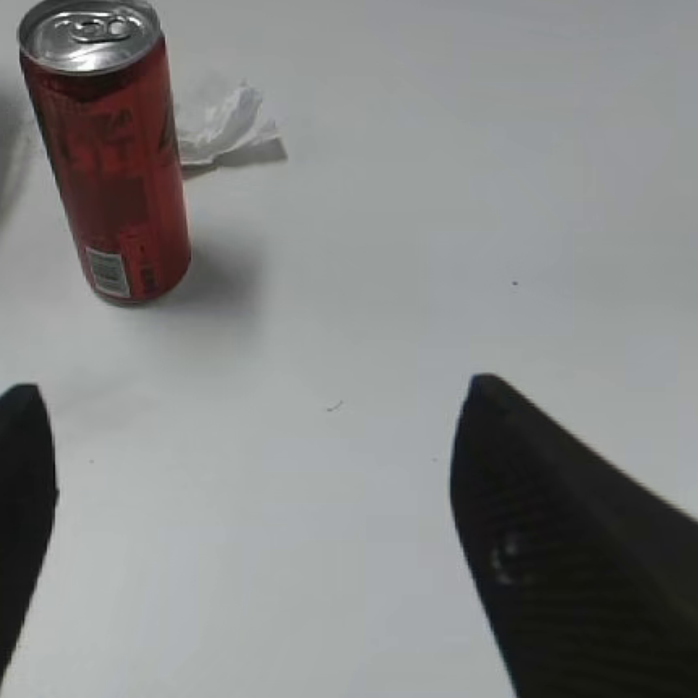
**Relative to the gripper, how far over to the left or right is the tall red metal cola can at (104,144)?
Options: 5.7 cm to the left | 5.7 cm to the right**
5.7 cm to the left

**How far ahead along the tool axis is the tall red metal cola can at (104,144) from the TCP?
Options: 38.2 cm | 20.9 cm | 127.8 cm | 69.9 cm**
20.9 cm

